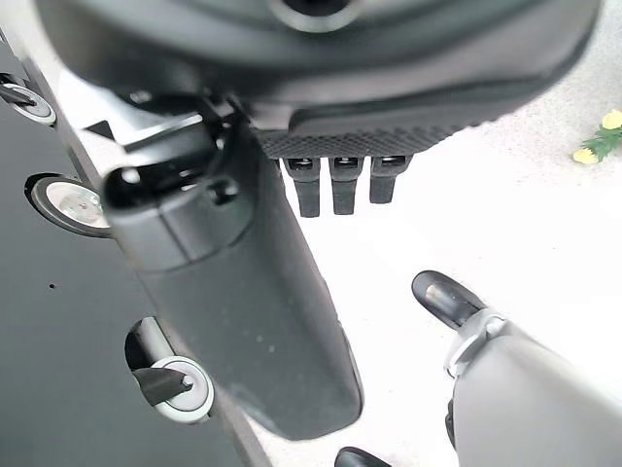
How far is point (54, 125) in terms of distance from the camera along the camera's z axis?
2.963ft

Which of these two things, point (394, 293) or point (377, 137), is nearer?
point (377, 137)

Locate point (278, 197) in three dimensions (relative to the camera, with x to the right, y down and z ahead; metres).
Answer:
(-0.007, -0.010, 0.069)

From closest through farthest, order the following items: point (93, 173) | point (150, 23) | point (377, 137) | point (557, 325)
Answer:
point (150, 23)
point (377, 137)
point (557, 325)
point (93, 173)

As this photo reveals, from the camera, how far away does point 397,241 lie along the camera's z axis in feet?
1.724

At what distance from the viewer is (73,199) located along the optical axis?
71.6 centimetres

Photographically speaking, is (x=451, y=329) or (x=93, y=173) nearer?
(x=451, y=329)

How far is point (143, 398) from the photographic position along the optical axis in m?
0.491

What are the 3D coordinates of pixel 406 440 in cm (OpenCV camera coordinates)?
(16.7, 33.5, 49.0)

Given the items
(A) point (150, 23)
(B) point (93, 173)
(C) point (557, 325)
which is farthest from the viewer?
(B) point (93, 173)

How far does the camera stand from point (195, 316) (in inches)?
2.50

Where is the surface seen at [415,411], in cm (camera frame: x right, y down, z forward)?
(18.1, 28.6, 49.0)

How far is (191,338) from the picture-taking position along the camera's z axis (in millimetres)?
68

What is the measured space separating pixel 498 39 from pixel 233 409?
0.676 m

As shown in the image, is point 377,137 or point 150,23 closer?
point 150,23

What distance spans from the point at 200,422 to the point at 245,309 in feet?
1.949

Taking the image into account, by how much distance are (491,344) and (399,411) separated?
31.3 cm

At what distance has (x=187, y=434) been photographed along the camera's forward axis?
19.72 inches

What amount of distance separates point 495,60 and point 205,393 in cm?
67.7

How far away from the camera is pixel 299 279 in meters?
0.073

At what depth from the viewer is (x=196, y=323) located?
0.212 feet

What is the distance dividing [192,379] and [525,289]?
625 mm

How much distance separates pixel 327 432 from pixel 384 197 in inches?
4.62
